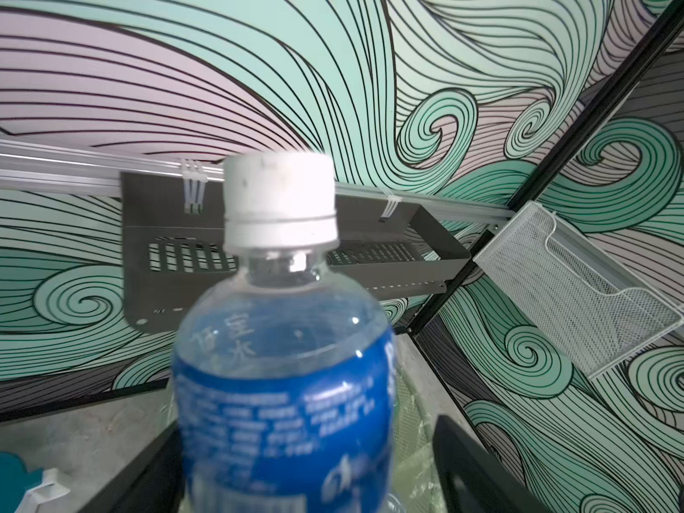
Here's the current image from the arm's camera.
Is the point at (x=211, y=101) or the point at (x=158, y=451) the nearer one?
the point at (x=158, y=451)
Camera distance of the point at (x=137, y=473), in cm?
roughly 6.2 centimetres
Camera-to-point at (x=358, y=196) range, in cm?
roughly 39.9 centimetres
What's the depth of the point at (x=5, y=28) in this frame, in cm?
roughly 18.0 centimetres
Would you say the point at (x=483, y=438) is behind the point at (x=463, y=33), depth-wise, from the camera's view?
yes
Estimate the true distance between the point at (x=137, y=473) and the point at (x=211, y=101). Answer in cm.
roughly 29.5 centimetres
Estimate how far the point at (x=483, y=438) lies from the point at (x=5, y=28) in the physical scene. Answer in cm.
roughly 100.2 centimetres
